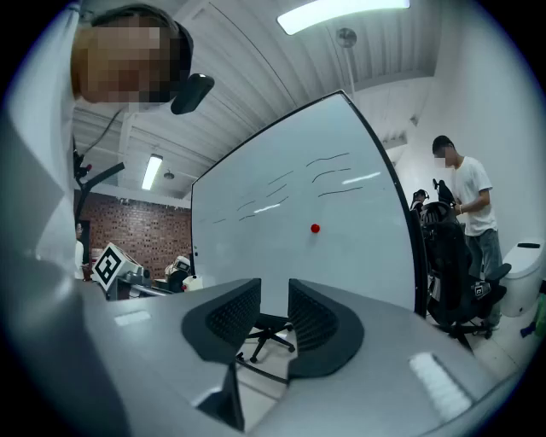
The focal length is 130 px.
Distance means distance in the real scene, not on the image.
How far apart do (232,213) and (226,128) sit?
1.818 m

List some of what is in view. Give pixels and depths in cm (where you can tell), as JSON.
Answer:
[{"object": "white T-shirt", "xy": [467, 200]}, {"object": "large whiteboard", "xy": [281, 230], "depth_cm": 47.8}, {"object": "small red magnet", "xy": [316, 229], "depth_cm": 40.8}]

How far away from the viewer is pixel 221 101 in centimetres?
127.5

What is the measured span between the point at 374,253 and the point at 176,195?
414.2 cm

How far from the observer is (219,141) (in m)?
1.937

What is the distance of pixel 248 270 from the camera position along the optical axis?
0.538 m

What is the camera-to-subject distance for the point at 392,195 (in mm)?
293

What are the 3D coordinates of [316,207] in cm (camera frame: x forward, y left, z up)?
(41.8, -14.1, 2.8)

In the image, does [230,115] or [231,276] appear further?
[230,115]

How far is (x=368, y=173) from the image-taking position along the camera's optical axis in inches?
13.16

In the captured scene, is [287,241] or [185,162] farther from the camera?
[185,162]

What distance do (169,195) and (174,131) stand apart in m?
2.097

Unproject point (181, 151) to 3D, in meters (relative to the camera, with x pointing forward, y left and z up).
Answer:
(1.879, 1.666, 1.167)

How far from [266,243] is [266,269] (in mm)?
103

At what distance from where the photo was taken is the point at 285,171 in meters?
0.499

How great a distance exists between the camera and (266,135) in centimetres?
58.1

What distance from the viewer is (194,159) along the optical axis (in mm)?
2172

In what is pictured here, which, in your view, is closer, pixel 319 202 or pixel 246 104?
pixel 319 202
